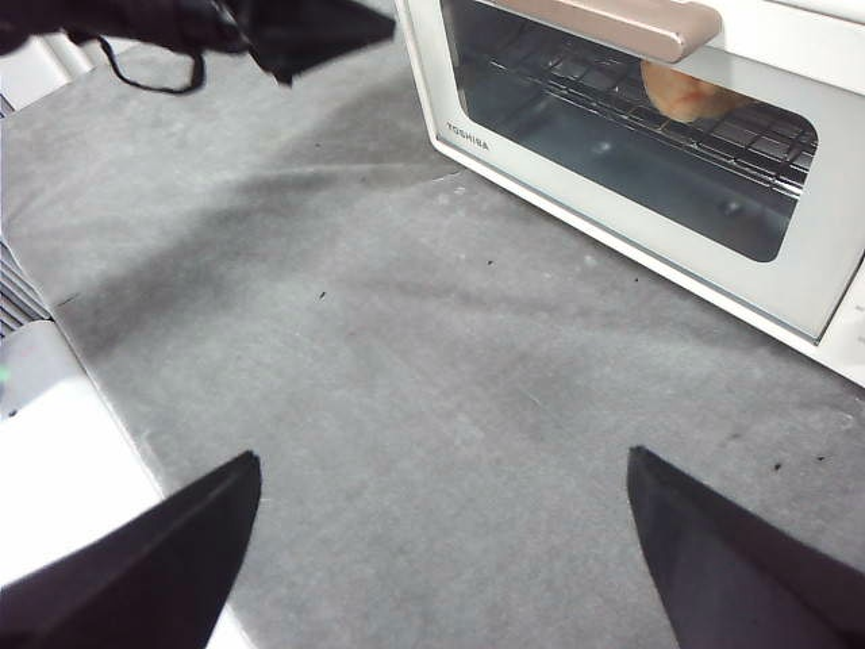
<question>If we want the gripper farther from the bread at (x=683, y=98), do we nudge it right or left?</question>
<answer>left</answer>
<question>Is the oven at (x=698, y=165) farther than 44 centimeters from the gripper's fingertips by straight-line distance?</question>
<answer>no</answer>
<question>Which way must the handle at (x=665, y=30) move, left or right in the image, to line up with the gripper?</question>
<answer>left</answer>
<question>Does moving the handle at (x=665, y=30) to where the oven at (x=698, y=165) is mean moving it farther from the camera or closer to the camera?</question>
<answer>farther</answer>
